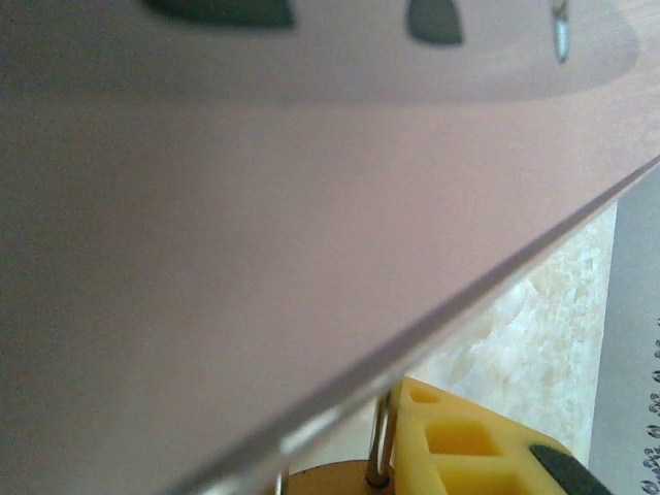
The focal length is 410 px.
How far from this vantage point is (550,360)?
1.016 ft

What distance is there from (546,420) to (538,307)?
9.9 cm

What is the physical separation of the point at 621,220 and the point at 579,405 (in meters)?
0.25

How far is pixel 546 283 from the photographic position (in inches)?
11.46

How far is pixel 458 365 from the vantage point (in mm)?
207

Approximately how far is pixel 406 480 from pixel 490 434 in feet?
0.06

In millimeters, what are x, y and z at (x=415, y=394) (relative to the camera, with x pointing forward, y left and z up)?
(79, -18, -28)

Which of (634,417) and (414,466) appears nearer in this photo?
(414,466)

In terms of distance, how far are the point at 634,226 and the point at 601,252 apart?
0.13 m

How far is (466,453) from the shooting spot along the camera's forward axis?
6.3cm

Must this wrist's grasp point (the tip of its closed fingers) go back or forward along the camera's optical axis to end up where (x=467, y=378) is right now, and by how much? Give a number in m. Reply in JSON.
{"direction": "forward", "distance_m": 0.122}

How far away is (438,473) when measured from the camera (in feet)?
0.19

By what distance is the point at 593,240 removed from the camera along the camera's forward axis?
375 millimetres

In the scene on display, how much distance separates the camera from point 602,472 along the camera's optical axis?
0.46 meters

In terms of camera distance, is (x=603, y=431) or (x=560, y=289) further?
(x=603, y=431)

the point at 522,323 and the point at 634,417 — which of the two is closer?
the point at 522,323

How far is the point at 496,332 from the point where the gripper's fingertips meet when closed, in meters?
0.18

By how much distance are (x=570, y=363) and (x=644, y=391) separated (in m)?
0.19

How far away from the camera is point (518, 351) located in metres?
0.26

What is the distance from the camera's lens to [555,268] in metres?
0.30

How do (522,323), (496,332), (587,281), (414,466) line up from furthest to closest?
(587,281) > (522,323) > (496,332) > (414,466)

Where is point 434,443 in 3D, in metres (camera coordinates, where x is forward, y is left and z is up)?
(0.067, -0.018, -0.032)

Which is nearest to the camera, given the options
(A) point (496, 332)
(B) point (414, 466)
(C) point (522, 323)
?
(B) point (414, 466)

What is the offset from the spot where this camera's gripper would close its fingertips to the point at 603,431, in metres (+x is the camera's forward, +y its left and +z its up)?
(0.375, -0.327, -0.177)

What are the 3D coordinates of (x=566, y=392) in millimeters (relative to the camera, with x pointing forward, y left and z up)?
(347, -210, -122)
